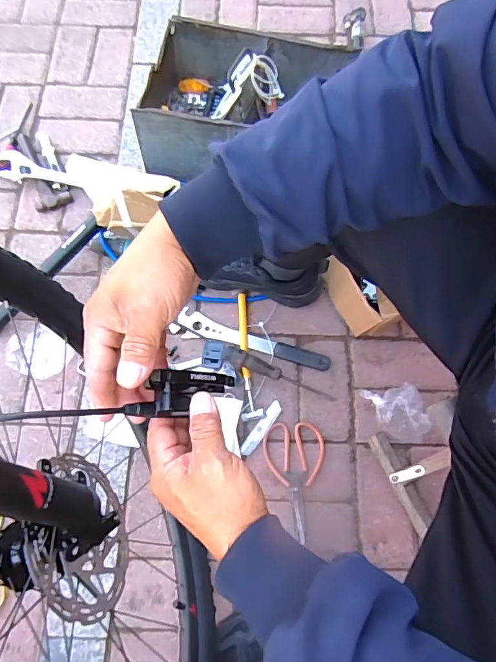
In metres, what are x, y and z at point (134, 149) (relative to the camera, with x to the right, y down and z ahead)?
(-0.254, -0.406, 1.014)

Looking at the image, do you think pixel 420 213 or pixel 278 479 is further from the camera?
pixel 278 479

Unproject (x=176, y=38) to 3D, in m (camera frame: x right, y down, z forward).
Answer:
(-0.148, -0.604, 0.935)

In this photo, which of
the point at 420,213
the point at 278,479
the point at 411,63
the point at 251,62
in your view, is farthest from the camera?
the point at 251,62

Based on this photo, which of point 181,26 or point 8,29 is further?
point 8,29

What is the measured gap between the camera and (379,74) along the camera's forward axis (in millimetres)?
316

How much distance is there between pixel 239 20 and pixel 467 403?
114.5 centimetres

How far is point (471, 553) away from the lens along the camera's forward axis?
1.376 feet

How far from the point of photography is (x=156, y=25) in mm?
1132

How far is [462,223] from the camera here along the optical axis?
15.05 inches

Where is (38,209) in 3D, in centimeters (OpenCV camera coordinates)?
(-43.9, -25.5, 94.6)

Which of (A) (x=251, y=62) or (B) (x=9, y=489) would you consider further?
(A) (x=251, y=62)

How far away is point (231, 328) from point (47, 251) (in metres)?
0.420

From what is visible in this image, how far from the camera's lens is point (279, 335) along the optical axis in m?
0.882

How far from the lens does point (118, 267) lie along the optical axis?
0.336 metres

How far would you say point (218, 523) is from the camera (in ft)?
1.081

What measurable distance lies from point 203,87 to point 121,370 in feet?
2.924

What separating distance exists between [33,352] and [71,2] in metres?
0.934

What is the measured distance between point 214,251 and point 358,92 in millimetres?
153

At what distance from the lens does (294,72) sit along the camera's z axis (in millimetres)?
968

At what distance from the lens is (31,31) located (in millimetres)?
1116

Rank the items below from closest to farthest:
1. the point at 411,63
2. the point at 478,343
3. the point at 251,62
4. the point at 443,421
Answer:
1. the point at 411,63
2. the point at 478,343
3. the point at 443,421
4. the point at 251,62

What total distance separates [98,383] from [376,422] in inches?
22.69
